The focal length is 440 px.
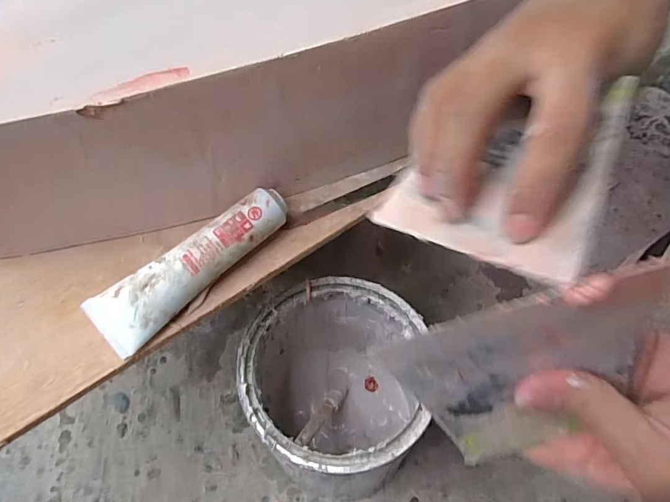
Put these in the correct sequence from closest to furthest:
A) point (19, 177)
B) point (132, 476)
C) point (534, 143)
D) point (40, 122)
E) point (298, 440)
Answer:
point (534, 143), point (40, 122), point (19, 177), point (298, 440), point (132, 476)

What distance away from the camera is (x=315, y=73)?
28.9 centimetres

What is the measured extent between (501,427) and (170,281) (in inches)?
9.00

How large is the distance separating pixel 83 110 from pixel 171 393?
40.6 cm

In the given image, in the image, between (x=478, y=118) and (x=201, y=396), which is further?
(x=201, y=396)

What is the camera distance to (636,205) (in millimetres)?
698

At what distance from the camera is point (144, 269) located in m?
0.31

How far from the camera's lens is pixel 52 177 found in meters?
0.28

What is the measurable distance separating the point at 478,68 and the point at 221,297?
23.2 cm

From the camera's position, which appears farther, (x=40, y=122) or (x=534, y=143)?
(x=40, y=122)

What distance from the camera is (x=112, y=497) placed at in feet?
1.60

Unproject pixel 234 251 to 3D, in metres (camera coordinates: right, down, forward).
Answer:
(-0.077, 0.001, 0.325)

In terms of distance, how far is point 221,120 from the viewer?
0.29m

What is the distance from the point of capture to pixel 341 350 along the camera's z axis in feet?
1.78

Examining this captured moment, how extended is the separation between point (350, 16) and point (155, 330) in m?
0.25

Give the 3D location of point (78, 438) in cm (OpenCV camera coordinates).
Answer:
(-31.7, 23.2, 51.6)

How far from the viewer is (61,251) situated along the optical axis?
1.144 ft

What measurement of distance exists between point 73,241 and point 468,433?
324mm

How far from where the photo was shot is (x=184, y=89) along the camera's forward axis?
0.859 ft

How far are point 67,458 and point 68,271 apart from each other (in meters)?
0.31

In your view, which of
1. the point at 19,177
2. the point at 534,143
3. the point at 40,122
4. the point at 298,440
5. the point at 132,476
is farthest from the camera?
the point at 132,476

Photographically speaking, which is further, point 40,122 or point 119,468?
point 119,468

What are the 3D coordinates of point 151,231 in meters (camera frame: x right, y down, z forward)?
(-0.156, -0.017, 0.359)
